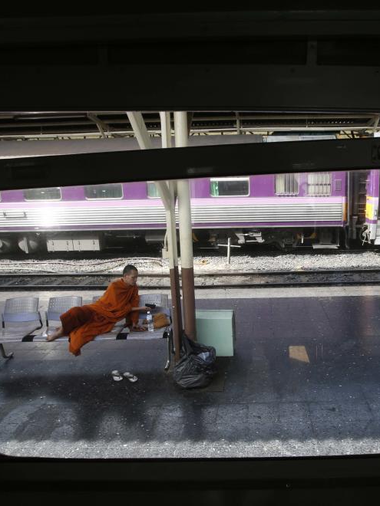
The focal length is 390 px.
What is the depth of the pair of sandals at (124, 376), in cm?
481.2
